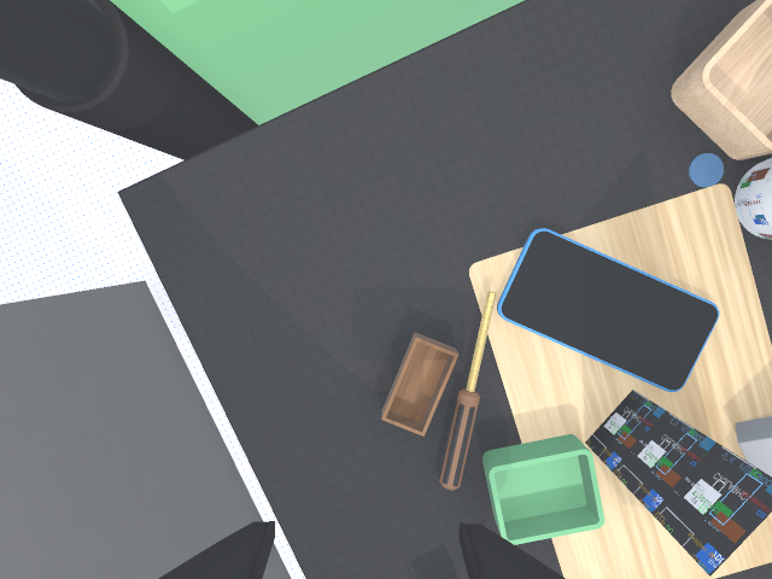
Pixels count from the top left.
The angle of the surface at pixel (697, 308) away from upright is 90 deg.
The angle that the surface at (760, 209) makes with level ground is 87 deg.
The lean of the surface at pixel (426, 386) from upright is 90 deg.
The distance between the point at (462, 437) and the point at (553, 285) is 13.1cm.
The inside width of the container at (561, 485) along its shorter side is 5.4cm.
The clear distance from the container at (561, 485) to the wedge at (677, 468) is 0.4cm.
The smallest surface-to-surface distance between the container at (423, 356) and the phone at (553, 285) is 4.2cm.
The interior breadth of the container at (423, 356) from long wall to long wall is 2.9cm.
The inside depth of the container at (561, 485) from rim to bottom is 2.5cm.
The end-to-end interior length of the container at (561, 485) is 6.8cm.
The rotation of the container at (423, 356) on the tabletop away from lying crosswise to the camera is 68 deg.
